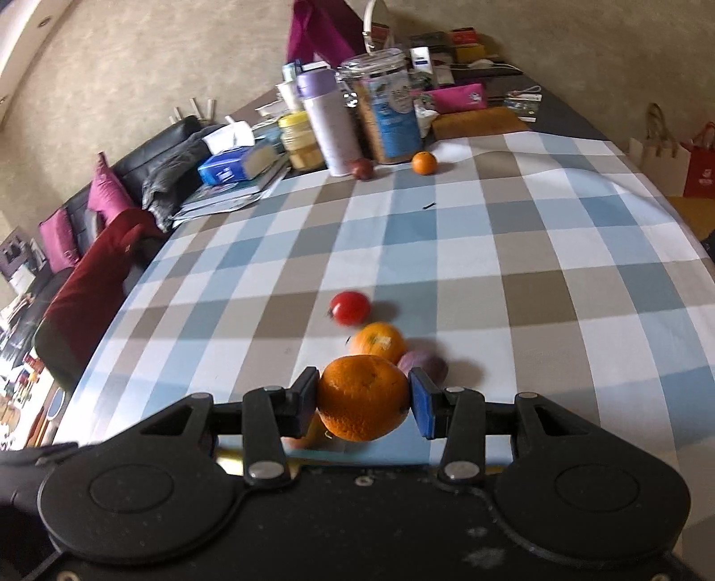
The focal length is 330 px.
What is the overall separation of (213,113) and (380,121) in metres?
1.617

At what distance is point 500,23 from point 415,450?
1.643 m

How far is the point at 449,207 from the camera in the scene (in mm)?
401

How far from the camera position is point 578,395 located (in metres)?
0.201

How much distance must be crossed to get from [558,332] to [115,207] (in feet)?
7.496

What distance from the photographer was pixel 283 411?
0.314 ft

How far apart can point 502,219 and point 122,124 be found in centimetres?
246.8

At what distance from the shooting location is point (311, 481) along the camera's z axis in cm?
5.4

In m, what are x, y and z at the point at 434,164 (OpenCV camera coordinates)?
(0.102, -0.189, 0.460)

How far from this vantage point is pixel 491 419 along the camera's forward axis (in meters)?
0.087

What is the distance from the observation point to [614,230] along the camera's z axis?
0.295m

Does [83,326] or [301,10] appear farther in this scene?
[301,10]

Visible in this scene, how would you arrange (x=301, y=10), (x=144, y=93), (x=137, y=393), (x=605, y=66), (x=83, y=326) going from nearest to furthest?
(x=137, y=393) < (x=83, y=326) < (x=301, y=10) < (x=605, y=66) < (x=144, y=93)

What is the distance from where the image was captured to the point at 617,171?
1.193 ft

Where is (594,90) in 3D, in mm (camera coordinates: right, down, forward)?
(1117, -989, 1114)

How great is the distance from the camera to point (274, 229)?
485 mm

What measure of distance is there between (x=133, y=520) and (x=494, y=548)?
0.188ft

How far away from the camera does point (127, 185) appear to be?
171.4 centimetres

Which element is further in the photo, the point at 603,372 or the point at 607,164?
the point at 607,164

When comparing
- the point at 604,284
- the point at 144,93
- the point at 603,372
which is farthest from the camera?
the point at 144,93

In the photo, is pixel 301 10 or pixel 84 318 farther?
pixel 301 10

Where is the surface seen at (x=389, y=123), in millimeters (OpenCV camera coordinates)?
(37, -263, 468)

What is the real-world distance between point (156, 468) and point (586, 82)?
1852mm
